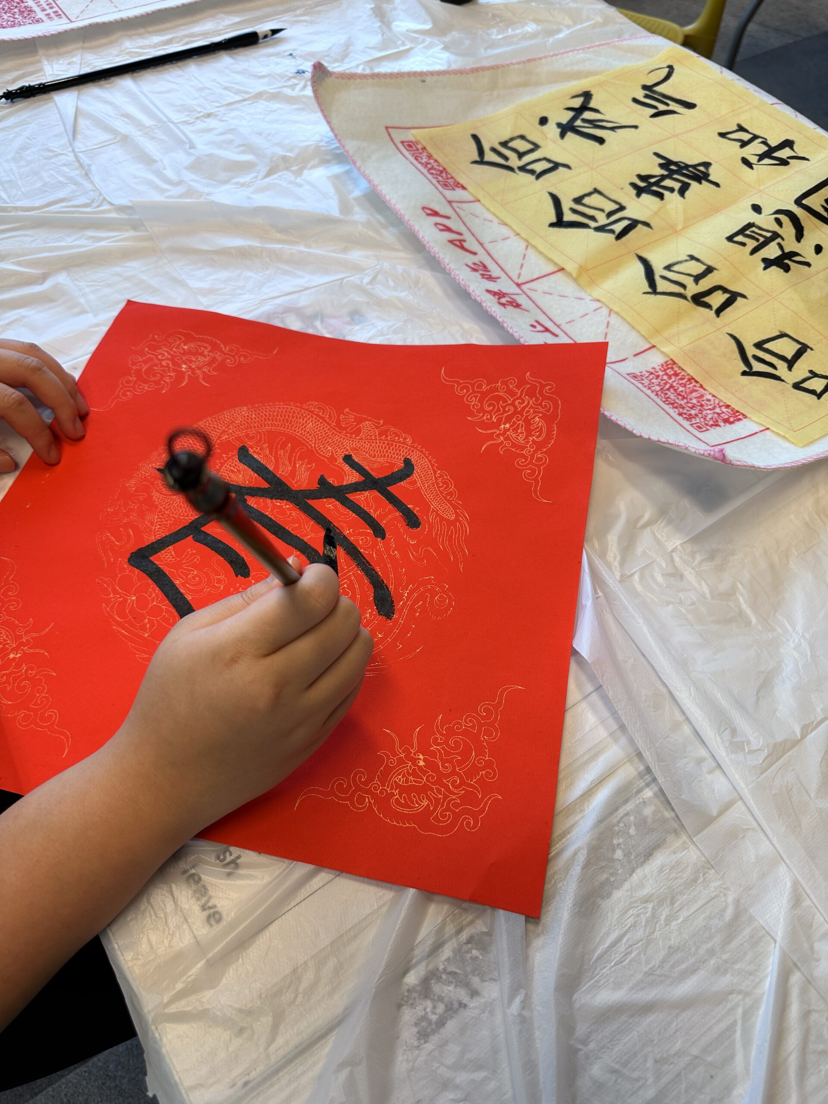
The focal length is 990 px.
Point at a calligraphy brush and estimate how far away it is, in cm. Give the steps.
Position in the image: (221, 503)
Endpoints: (168, 437), (290, 583)
Apparent size = √((290 - 168)² + (583 - 437)²) = 190 px
Actual size ≈ 9.5 cm
Distance = focal length × actual size / apparent size = 990 × 9.5 / 190 = 49.5 cm
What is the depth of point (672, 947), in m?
0.694
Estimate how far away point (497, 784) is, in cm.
74.3
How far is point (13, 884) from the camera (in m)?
0.689
